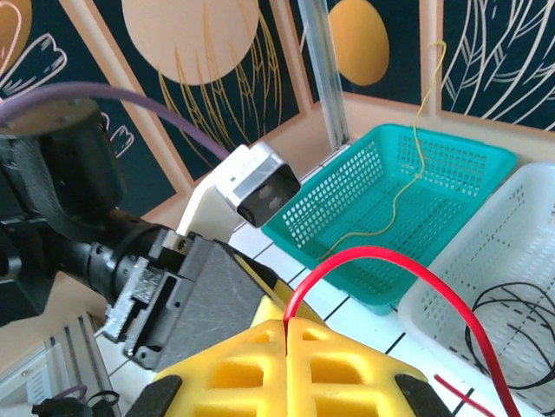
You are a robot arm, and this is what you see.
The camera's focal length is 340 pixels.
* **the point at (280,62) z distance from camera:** 74.3 cm.
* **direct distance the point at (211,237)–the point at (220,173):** 4.1 cm.
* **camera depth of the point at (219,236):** 22.0 cm.
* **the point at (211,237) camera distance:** 21.6 cm.
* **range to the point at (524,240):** 51.7 cm.
